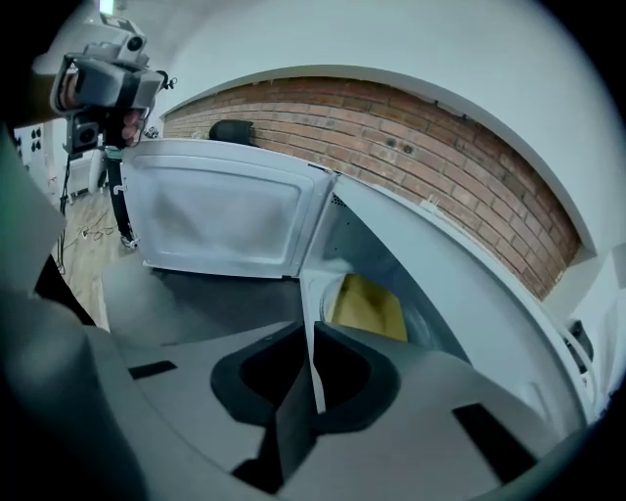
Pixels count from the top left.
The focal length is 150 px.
The spot at pixel x=271, y=191 appears at a camera distance of 0.22m.
The distance separating the spot at pixel x=321, y=143 and the open door at x=216, y=210 is roughly 0.62m.
Along the camera's viewing axis, the open door at x=216, y=210 is 0.22m out.
Relative to the camera, the spot at pixel x=212, y=283 is deeper than the spot at pixel x=263, y=160 by 0.08m.
Of the two, the spot at pixel x=219, y=234 and the spot at pixel x=293, y=265, the farther is the spot at pixel x=293, y=265.
The distance from the camera to the spot at pixel x=321, y=143 comes out to 0.61m.
Along the camera's viewing axis, the spot at pixel x=262, y=317 is 0.25m out.
